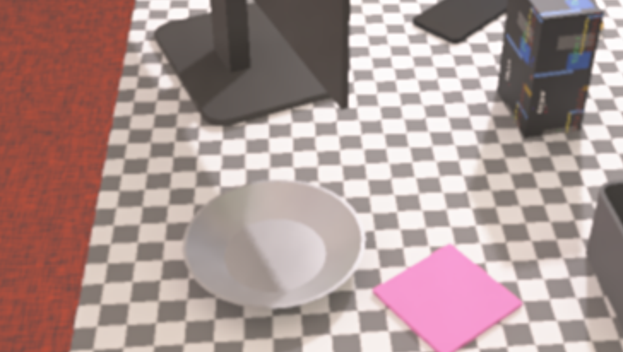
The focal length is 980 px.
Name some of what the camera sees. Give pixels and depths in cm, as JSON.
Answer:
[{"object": "plate", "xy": [272, 243], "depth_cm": 92.8}, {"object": "phone", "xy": [464, 11], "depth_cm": 123.2}, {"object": "box", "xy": [548, 52], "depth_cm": 97.5}]

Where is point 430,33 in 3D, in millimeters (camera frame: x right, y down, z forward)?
(148, -178, 1204)

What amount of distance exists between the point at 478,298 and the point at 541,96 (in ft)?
0.84

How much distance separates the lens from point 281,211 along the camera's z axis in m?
0.96

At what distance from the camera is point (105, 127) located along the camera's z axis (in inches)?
92.59

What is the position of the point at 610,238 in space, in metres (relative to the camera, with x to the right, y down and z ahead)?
(0.262, 0.055, 0.850)

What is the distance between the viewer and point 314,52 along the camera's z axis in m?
0.93

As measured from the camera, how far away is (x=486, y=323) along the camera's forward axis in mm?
848

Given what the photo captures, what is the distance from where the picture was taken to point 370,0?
1.27m

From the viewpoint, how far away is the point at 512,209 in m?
0.96

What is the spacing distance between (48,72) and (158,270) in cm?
173.2

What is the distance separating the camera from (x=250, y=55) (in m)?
1.16

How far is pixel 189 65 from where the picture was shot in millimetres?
1140

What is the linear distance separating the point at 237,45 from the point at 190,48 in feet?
0.27
